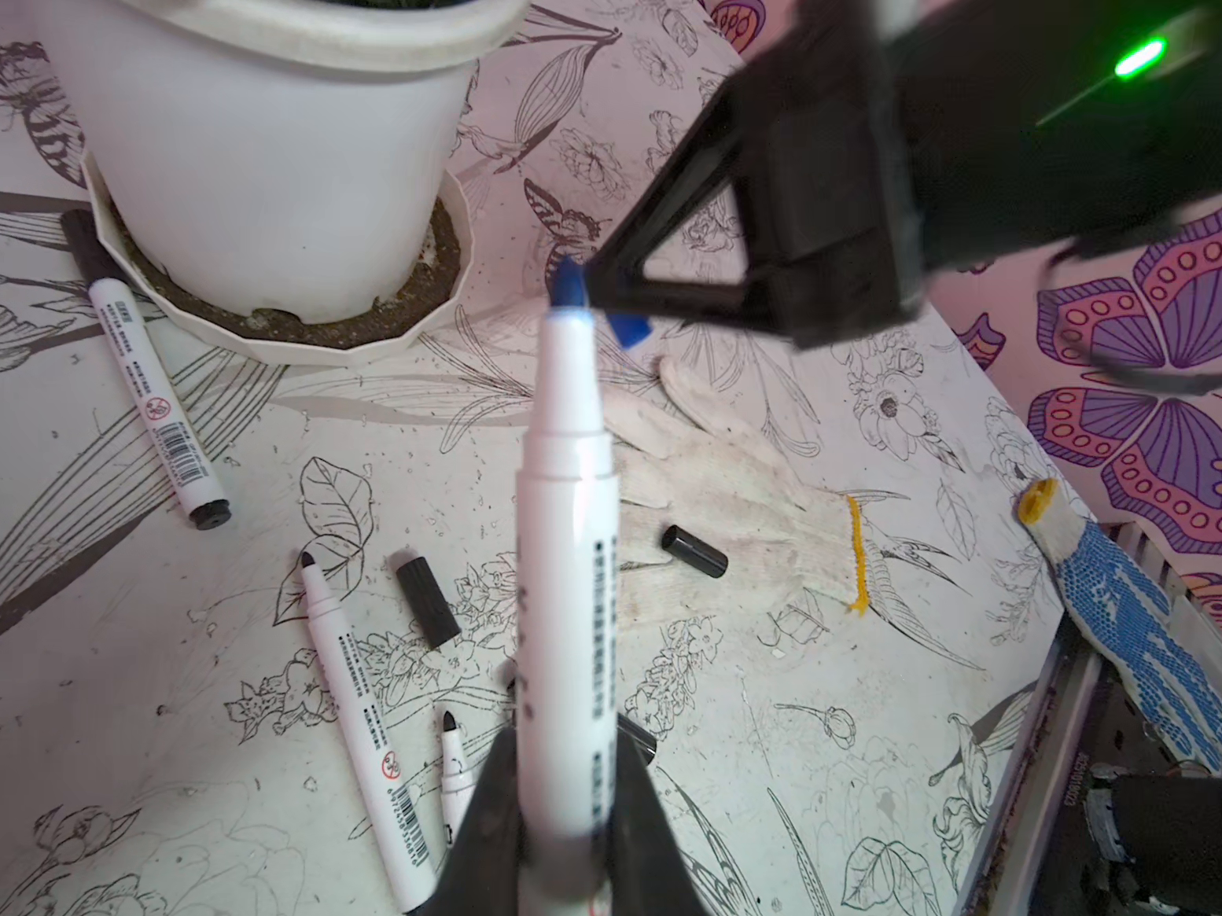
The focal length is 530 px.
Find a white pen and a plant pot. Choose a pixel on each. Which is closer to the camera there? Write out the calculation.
White pen: at (568, 483), depth ~ 6.5 cm
Plant pot: at (269, 115), depth ~ 15.2 cm
Compare the depths: 6.5 < 15.2
Closer to the camera: white pen
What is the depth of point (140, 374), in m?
0.203
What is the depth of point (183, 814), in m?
0.171
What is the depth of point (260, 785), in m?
0.182
